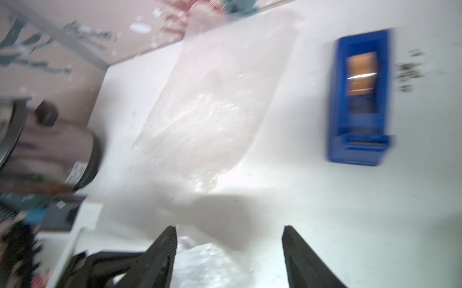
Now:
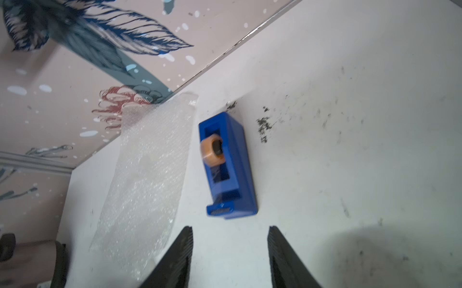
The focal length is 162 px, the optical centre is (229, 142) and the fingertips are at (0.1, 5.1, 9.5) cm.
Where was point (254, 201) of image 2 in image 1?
[384, 152]
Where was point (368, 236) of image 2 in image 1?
out of view
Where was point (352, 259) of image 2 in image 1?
out of view
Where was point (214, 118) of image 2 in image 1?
[370, 35]
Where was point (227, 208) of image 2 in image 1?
[381, 143]
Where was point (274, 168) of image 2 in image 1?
[415, 123]
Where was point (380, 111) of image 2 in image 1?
out of view
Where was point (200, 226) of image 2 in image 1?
[287, 160]
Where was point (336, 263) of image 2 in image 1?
out of view
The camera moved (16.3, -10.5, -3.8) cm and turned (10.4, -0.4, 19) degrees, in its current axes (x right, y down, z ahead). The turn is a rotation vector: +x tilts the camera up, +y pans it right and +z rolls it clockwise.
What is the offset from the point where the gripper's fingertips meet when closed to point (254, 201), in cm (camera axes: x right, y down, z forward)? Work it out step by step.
Same point in image 1: (384, 152)
Lens distortion: small
Without the rotation = (384, 152) rotated by (-10.4, 0.4, -19) degrees = (386, 129)
Shift in x = 386 − 254 = 132 px
Pixels from centre = 386 − 229 = 157 px
Depth = (focal length × move right − pixels from centre × move ahead) / shift = (162 × 16.3 − 157 × (-3.8)) / 132 = (2640.6 − (-596.6)) / 132 = 3237.2 / 132 = 24.5 cm
Right of the camera ≈ 3.9 cm
Down from the camera ≈ 8.4 cm
Offset = (right, down, depth) − fingertips = (3.9, 8.4, 24.5) − (0.1, 5.1, 9.5) = (3.8, 3.3, 15.0) cm
Between the fingers? no
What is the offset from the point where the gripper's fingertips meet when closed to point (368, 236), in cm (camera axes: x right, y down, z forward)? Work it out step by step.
Same point in image 1: out of view, so can't triangulate
Depth ≈ 18.6 cm
Right of the camera ≈ 16.1 cm
Down from the camera ≈ 10.1 cm
Offset = (right, down, depth) − fingertips = (16.1, 10.1, 18.6) − (0.1, 5.1, 9.5) = (16.0, 5.0, 9.1) cm
Between the fingers? no
